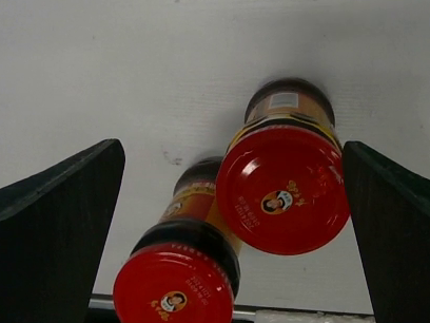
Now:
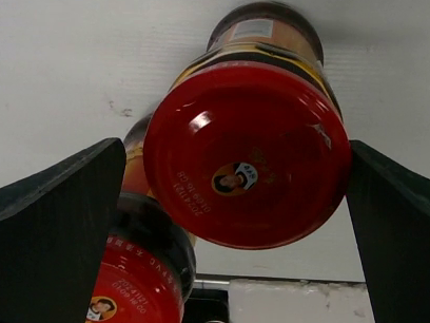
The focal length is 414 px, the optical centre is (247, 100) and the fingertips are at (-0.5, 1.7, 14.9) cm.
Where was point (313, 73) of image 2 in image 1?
[328, 133]
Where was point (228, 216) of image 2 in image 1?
[271, 229]
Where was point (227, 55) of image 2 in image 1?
[269, 120]
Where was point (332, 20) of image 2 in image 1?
[341, 91]
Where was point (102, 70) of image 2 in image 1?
[160, 127]
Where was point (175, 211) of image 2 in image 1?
[234, 226]
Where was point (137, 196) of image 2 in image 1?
[197, 221]
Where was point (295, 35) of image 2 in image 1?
[314, 105]
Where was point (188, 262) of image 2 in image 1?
[236, 273]
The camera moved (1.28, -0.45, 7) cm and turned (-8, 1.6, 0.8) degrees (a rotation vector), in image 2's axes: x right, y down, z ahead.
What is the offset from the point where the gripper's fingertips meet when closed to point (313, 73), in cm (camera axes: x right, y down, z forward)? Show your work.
Same point in image 1: (328, 133)
Lens distortion: small
With the camera's turn undone = (328, 133) rotated by (8, -1.6, -0.8) degrees = (316, 74)
Shift in x = 316 - 313 = 3 px, too small to triangulate
Depth by eye ~ 14.0 cm
Right of the camera = (x - centre x) * depth / focal length = (313 - 247) * 14.0 / 414 = 2.2 cm
Down from the camera = (y - centre y) * depth / focal length = (73 - 100) * 14.0 / 414 = -0.9 cm
From the fingertips = (right, down, depth) - fingertips = (2.2, -0.9, 14.0) - (-0.5, 1.7, 14.9) = (2.7, -2.6, -0.9) cm
If I closed now, would that point be between the fingertips? no
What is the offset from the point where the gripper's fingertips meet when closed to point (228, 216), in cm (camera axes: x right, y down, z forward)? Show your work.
Same point in image 1: (271, 229)
Lens distortion: small
With the camera's turn undone = (271, 229) rotated by (8, -1.6, -0.8) degrees = (260, 167)
Shift in y = 167 - 216 = -49 px
Pixels from centre = 167 - 100 = 67 px
Depth = (focal length * move down - pixels from centre * move ahead) / shift = (414 * (-0.45) - 67 * 7) / (-49) = (-186.3 - 469) / (-49) = -655.3 / (-49) = 13.4 cm
Right of the camera = (x - centre x) * depth / focal length = (228 - 247) * 13.4 / 414 = -0.6 cm
Down from the camera = (y - centre y) * depth / focal length = (216 - 100) * 13.4 / 414 = 3.8 cm
From the fingertips = (right, down, depth) - fingertips = (-0.6, 3.8, 13.4) - (-0.5, 1.7, 14.9) = (-0.1, 2.1, -1.5) cm
If I closed now, would that point be between the fingertips? maybe
